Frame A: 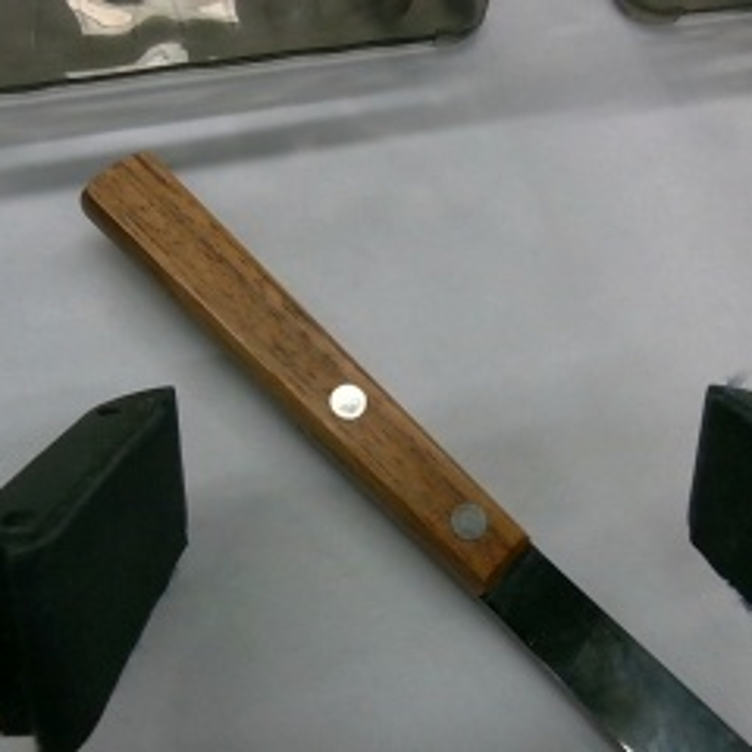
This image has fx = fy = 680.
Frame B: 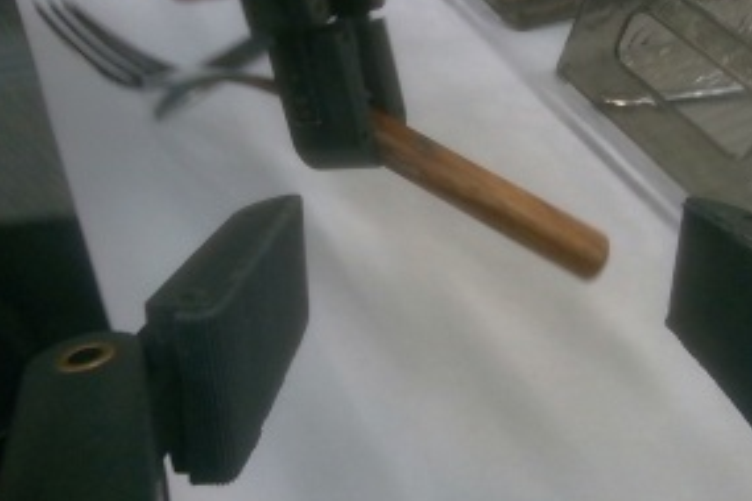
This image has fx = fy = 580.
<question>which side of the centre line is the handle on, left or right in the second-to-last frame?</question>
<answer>left</answer>
